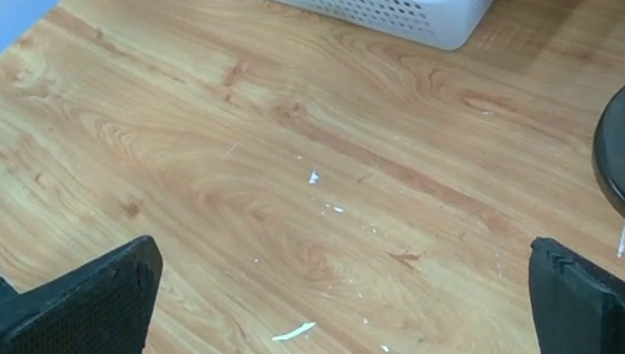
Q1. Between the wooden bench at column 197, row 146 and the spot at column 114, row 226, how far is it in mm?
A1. 105

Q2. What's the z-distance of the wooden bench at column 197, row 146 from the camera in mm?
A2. 611

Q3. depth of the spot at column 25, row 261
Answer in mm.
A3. 599

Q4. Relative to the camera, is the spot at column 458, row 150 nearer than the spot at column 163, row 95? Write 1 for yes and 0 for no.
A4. 1

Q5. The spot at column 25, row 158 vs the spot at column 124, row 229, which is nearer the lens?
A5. spot at column 124, row 229

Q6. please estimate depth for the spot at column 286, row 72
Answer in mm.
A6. 630

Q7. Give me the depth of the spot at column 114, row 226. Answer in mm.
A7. 589

